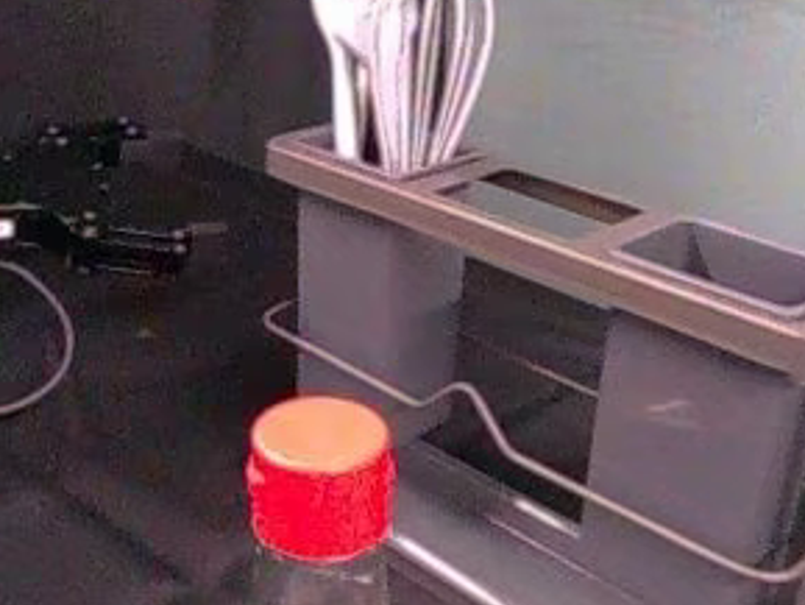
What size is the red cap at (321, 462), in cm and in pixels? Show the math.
Actual span ~ 3.5 cm
Endpoints: (321, 397), (321, 558)
Span in the image = 558 - 397 = 161 px
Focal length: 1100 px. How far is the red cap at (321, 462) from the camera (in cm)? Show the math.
Depth = focal length * actual span / span in the image = 1100 * 3.5 / 161 = 23.9 cm
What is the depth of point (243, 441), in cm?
54.2
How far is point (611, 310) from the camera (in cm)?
35.2
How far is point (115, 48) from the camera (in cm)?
100.7
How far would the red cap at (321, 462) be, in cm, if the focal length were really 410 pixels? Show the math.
Depth = focal length * actual span / span in the image = 410 * 3.5 / 161 = 8.9 cm
